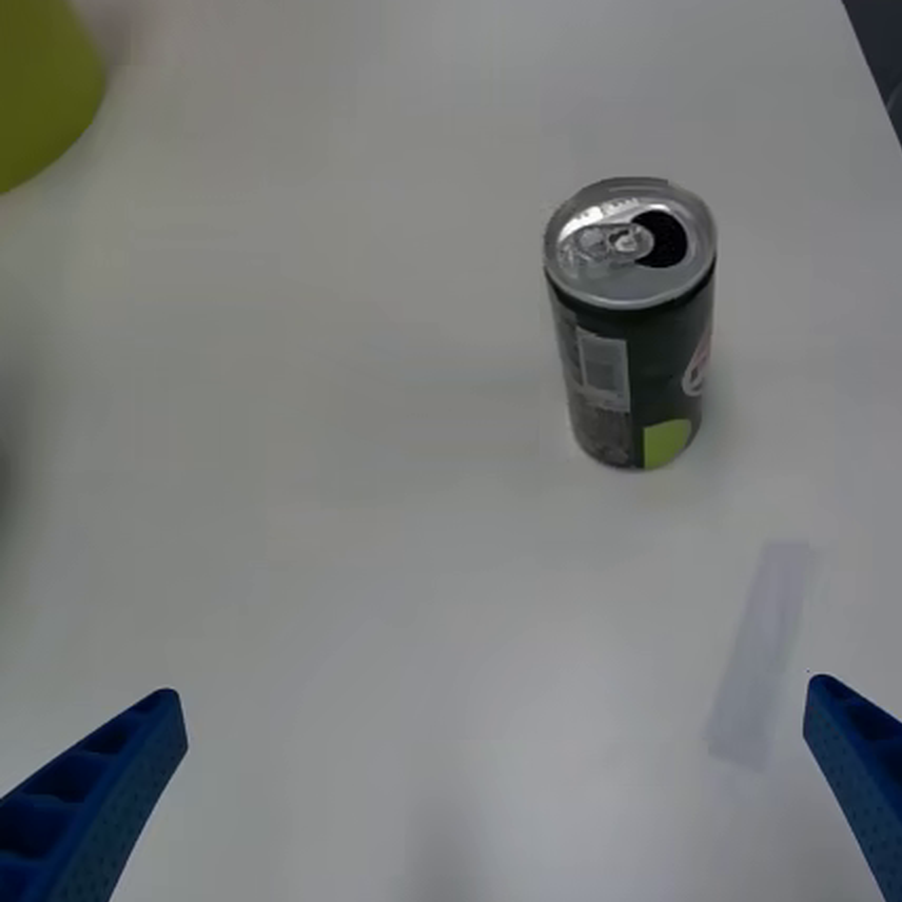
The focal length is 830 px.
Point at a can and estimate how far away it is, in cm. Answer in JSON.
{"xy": [631, 289], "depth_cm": 24.1}
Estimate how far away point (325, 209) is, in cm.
42.0
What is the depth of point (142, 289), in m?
0.415
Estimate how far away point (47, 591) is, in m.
0.339
